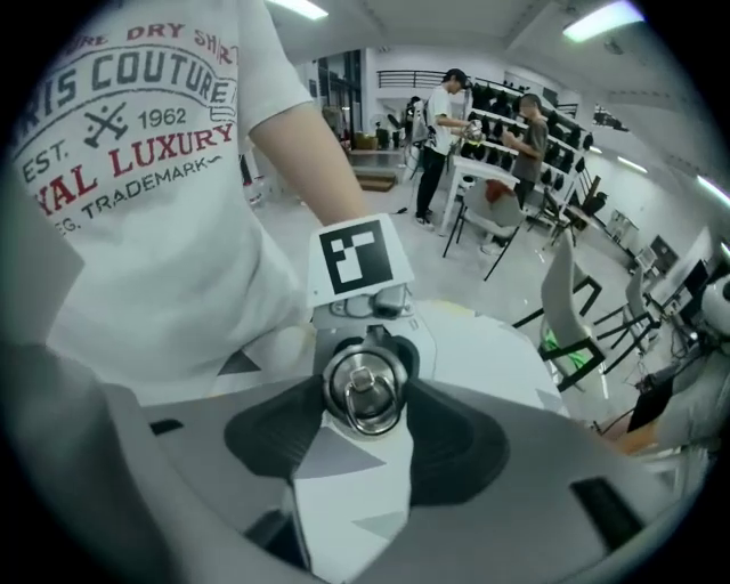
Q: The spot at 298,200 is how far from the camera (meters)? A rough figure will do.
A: ~2.64 m.
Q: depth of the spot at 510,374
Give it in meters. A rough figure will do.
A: ~0.21 m.
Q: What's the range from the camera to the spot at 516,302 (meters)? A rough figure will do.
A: ~1.23 m.
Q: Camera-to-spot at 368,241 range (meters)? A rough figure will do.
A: ~0.13 m.
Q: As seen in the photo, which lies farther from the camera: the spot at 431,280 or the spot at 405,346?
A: The spot at 431,280.
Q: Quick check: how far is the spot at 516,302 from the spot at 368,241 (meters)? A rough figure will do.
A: ~1.69 m.
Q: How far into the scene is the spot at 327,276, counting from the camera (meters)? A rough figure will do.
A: ~0.13 m.
